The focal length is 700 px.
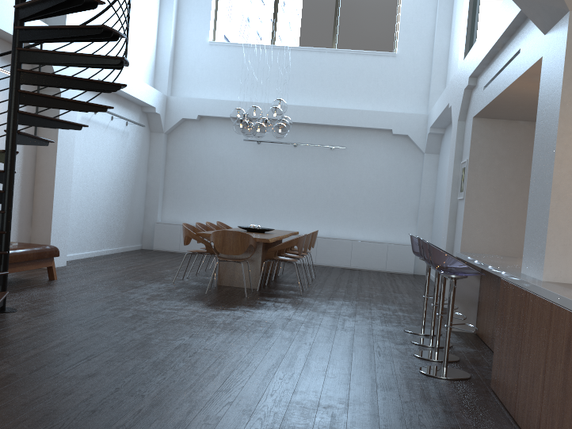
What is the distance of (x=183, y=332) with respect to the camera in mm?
6202

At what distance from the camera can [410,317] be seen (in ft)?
27.3

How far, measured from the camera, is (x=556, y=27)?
15.3 ft

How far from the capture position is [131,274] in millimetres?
10302

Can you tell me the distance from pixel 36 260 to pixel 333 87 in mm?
8472

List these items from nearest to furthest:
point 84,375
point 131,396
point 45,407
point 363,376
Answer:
1. point 45,407
2. point 131,396
3. point 84,375
4. point 363,376

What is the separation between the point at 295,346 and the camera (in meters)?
6.01

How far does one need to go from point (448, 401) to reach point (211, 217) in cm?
1132

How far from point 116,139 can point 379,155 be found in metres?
5.50

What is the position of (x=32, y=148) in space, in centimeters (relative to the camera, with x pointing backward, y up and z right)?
(-1004, 93, -360)

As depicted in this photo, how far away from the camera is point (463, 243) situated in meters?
8.85

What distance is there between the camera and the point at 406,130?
1474 centimetres

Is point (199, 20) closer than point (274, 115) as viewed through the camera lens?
No

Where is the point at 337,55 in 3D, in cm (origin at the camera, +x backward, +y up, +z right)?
(-1521, 342, 110)

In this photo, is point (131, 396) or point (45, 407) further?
point (131, 396)

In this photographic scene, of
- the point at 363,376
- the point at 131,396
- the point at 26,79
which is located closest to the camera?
the point at 131,396

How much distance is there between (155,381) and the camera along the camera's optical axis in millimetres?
4498

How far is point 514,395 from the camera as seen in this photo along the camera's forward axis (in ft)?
14.1

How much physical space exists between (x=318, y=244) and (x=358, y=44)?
14.8 ft

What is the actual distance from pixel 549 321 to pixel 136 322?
13.1 ft

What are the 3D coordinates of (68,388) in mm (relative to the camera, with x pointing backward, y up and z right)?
(-4155, -1036, -1292)

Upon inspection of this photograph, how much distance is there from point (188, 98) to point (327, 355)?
10.5m

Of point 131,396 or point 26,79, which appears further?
point 26,79
